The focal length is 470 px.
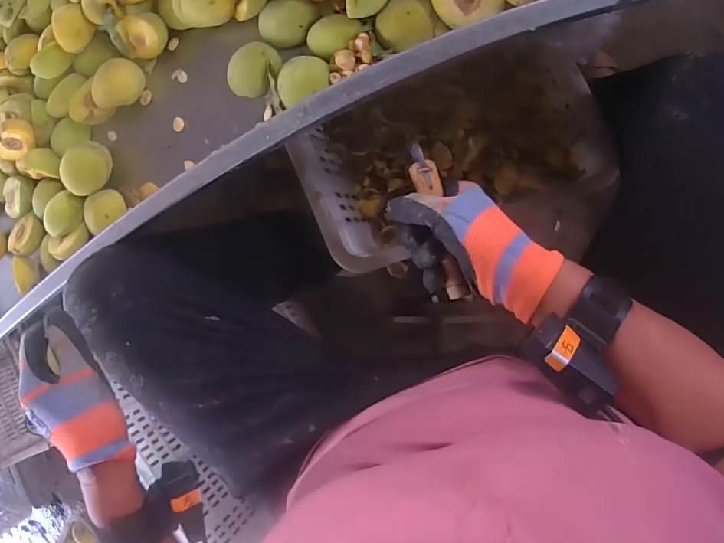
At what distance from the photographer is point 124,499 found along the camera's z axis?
0.954ft

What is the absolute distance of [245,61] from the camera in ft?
1.337

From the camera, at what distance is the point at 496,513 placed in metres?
0.183

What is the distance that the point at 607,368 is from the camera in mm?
283

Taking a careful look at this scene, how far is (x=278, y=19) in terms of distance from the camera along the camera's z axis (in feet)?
1.269

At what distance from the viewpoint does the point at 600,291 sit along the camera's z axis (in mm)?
296

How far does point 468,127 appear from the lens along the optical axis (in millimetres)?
614

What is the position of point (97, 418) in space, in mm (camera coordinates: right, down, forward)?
(-195, 103, 295)

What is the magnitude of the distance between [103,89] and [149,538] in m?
0.449

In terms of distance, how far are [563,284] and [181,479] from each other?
1.098 ft

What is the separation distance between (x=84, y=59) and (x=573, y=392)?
23.10 inches

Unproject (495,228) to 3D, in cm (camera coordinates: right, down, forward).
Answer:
(9.7, -3.4, 33.4)

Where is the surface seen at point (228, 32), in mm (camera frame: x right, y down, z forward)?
(-127, -256, 433)

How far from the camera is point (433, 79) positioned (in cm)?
59.7

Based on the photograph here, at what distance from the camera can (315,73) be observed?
0.384 meters
